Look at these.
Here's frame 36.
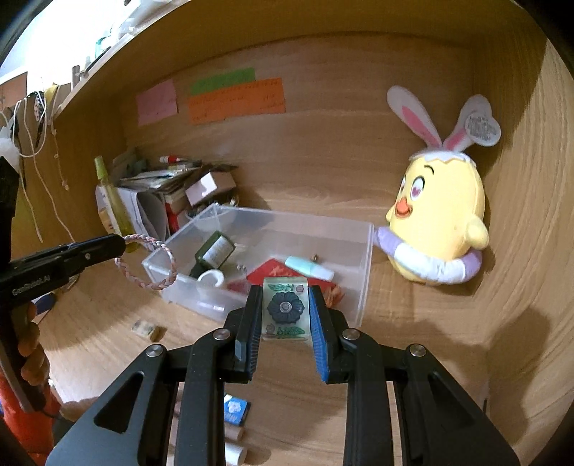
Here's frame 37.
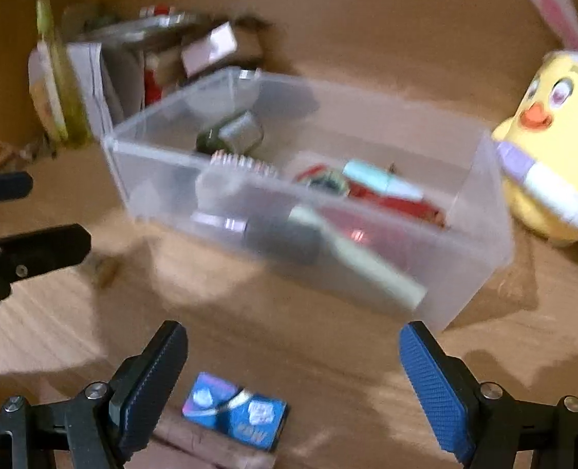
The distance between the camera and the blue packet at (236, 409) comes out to 13.5 centimetres.
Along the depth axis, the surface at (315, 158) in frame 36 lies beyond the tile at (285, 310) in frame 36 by 25.4 centimetres.
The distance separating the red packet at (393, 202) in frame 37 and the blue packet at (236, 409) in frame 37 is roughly 17.4 centimetres.
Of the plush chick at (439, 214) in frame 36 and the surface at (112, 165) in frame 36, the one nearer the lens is the plush chick at (439, 214) in frame 36.
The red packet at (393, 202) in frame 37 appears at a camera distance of 22.4 centimetres.
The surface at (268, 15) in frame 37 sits 32.2 centimetres from the camera.
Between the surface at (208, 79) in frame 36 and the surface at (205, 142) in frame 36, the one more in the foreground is the surface at (208, 79) in frame 36.
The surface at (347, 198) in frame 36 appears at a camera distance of 38.0 centimetres.
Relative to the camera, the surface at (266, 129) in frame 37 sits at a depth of 31.9 centimetres.
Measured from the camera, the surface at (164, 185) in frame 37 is 19.5 centimetres away.
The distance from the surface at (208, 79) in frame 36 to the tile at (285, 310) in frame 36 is 42.7 centimetres.
